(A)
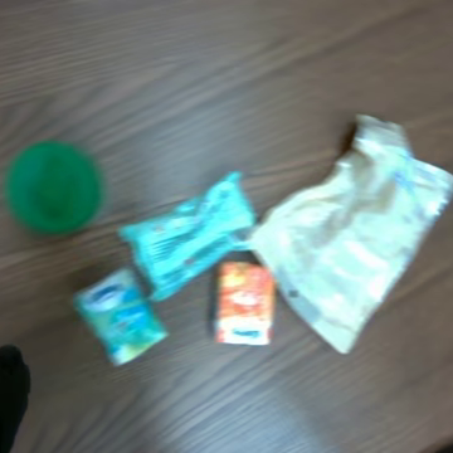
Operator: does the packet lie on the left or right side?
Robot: Left
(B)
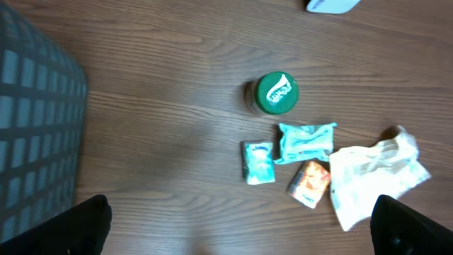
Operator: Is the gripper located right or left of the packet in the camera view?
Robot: Left
